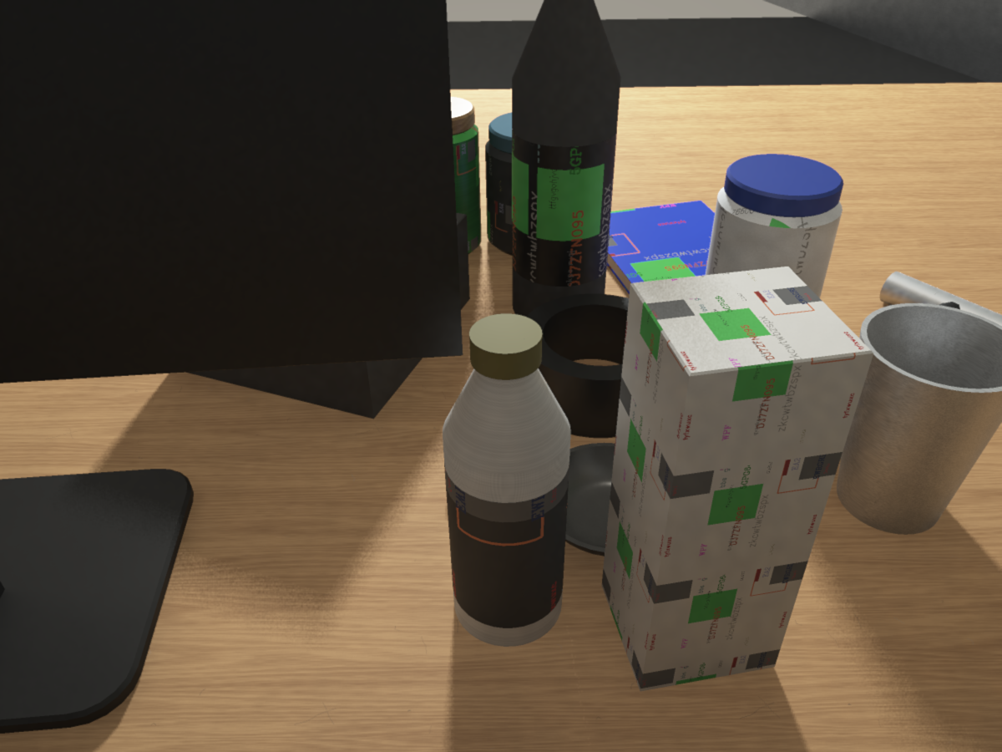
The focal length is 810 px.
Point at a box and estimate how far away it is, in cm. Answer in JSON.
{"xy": [722, 466], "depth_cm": 30.9}
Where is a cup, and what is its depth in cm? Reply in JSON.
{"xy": [919, 418], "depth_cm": 41.4}
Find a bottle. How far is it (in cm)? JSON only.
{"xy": [507, 487], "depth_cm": 34.7}
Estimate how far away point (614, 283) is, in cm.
70.7
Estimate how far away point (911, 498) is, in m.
0.449
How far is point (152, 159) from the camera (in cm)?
30.7
